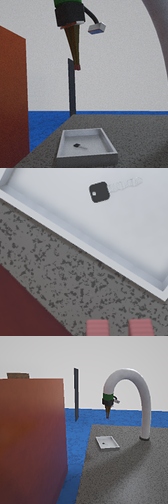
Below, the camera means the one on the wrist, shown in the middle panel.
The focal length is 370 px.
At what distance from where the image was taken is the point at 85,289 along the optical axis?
406mm

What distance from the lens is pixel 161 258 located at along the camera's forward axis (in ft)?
1.24

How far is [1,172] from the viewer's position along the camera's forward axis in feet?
1.17

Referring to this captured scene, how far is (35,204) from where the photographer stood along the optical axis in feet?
1.25

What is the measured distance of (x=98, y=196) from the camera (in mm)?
368
